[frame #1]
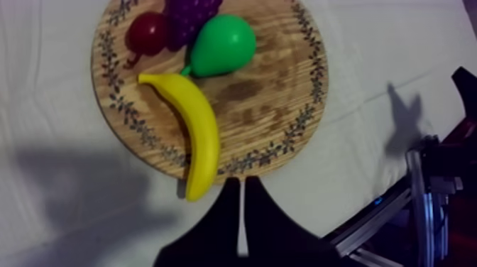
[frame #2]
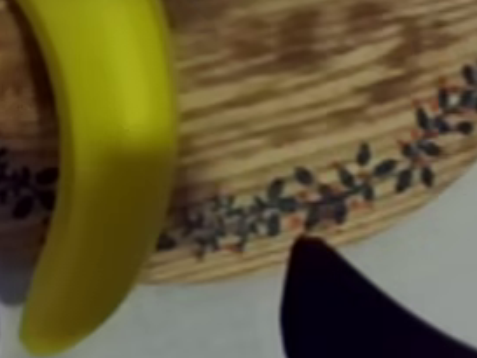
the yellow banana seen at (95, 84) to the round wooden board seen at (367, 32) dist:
10.7 centimetres
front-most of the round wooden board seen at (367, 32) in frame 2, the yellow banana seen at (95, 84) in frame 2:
the yellow banana
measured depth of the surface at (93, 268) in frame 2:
18.2 centimetres
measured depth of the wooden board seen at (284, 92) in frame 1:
37.5 centimetres
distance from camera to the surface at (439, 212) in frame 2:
27.3 centimetres
